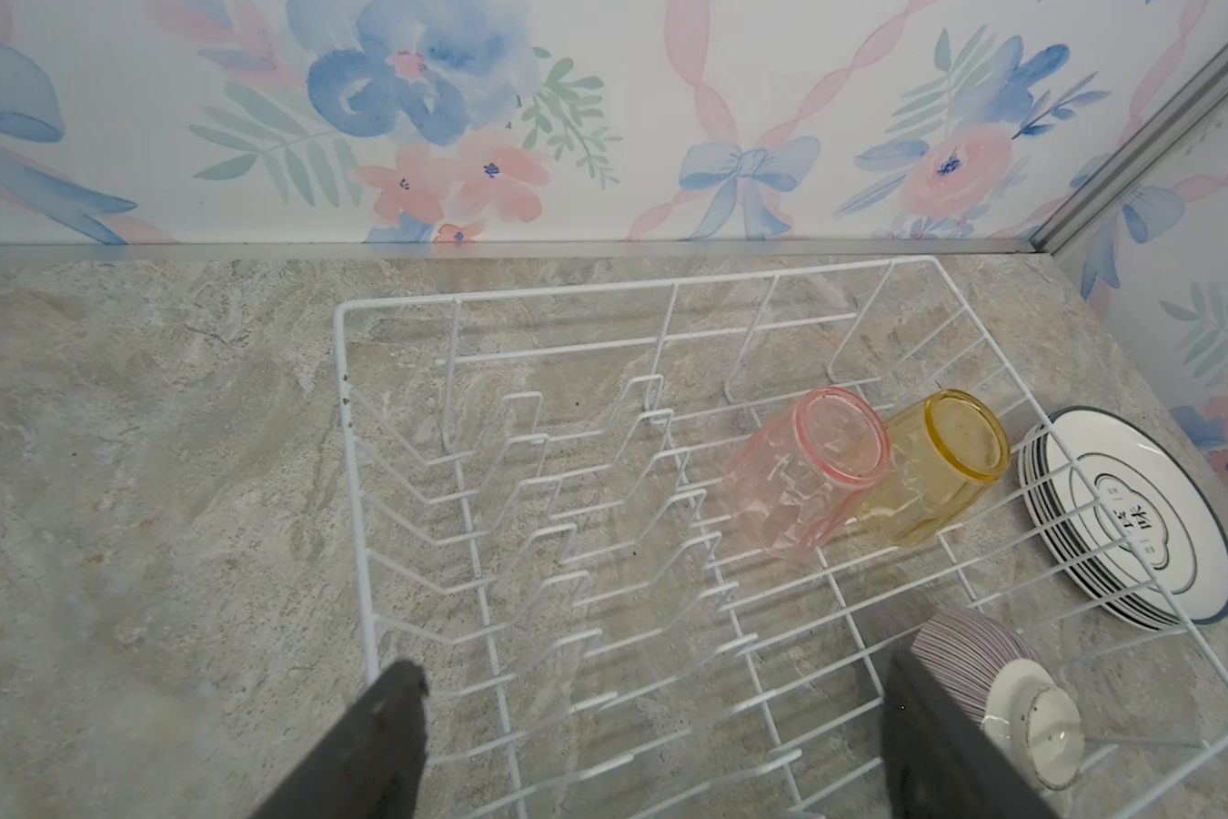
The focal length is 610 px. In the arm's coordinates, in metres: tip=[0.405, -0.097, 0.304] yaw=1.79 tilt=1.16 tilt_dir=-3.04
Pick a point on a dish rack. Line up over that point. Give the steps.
Dish rack: pixel (653, 672)
Going straight down, the gripper lands at: (483, 816)
Gap right in the picture ≈ 0.093 m
Gap up in the picture ≈ 0.067 m
Picture right, in the arm's axes = (cos(yaw), sin(yaw)) = (cos(1.79), sin(1.79)) = (-0.217, 0.976)
Picture up, in the arm's axes = (-sin(yaw), cos(yaw)) = (-0.976, -0.217)
Move = gap right × picture right + gap up × picture up = 0.093 × (-0.217, 0.976) + 0.067 × (-0.976, -0.217) = (-0.086, 0.076) m
Target = tip + move = (0.405, -0.097) + (-0.086, 0.076) = (0.319, -0.021) m
Length of the move = √((-0.086)² + 0.076²) = 0.115 m
Lined up before moving (within 0.02 m)? 0.115 ≥ 0.02, so no
